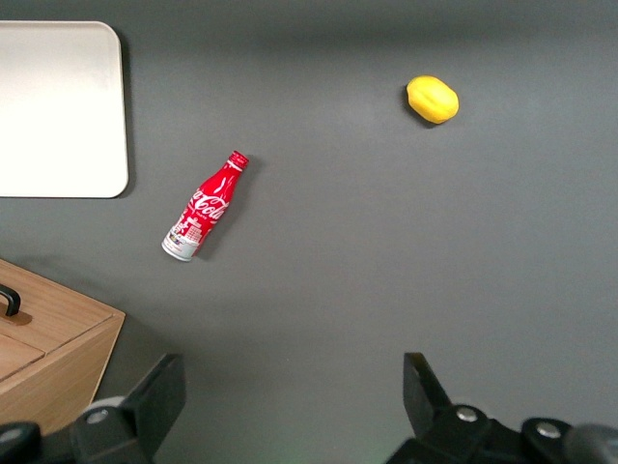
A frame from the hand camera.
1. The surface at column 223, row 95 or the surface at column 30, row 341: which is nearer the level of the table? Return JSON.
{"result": "surface at column 223, row 95"}
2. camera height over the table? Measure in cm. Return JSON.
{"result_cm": 60.3}
